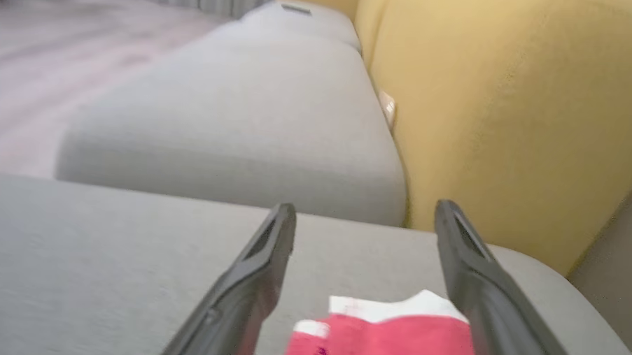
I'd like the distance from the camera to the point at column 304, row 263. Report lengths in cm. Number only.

31.4

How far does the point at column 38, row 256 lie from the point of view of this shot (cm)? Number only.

27.6

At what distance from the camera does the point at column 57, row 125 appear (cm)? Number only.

120.4

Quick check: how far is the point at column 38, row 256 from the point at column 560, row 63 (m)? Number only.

0.555

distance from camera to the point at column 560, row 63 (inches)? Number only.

15.3

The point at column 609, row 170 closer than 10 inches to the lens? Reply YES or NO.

NO.

